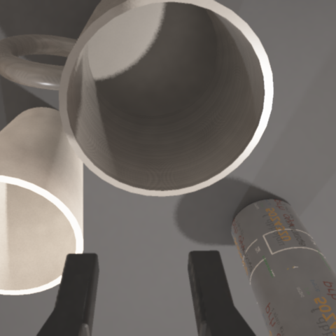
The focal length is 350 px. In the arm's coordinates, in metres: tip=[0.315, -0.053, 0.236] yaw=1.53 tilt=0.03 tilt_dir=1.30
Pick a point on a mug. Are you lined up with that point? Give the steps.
Mug: pixel (153, 91)
Spot straight below the gripper: (135, 105)
Gap right in the image ≈ 0.012 m
Gap up in the image ≈ 0.009 m
Image right, in the arm's axes = (cos(yaw), sin(yaw)) = (cos(1.53), sin(1.53)) = (0.041, 0.999)
Image up, in the arm's axes = (-sin(yaw), cos(yaw)) = (-0.999, 0.041)
Move = gap right × image right + gap up × image up = 0.012 × (0.041, 0.999) + 0.009 × (-0.999, 0.041) = (-0.008, 0.012) m
Target = tip + move = (0.315, -0.053) + (-0.008, 0.012) = (0.307, -0.041) m
Length of the move = √((-0.008)² + 0.012²) = 0.014 m
Lined up (within 0.02 m)? 0.014 < 0.02, so yes
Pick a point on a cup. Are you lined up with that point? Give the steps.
Cup: pixel (7, 216)
Spot straight below the gripper: (135, 105)
Gap right in the image ≈ -0.079 m
Gap up in the image ≈ -0.047 m
Image right, in the arm's axes = (cos(yaw), sin(yaw)) = (cos(1.53), sin(1.53)) = (0.041, 0.999)
Image up, in the arm's axes = (-sin(yaw), cos(yaw)) = (-0.999, 0.041)
Move = gap right × image right + gap up × image up = -0.079 × (0.041, 0.999) + (-0.047) × (-0.999, 0.041) = (0.044, -0.081) m
Target = tip + move = (0.315, -0.053) + (0.044, -0.081) = (0.359, -0.134) m
Length of the move = √(0.044² + (-0.081)²) = 0.092 m
Lined up (within 0.02 m)? 0.092 ≥ 0.02, so no
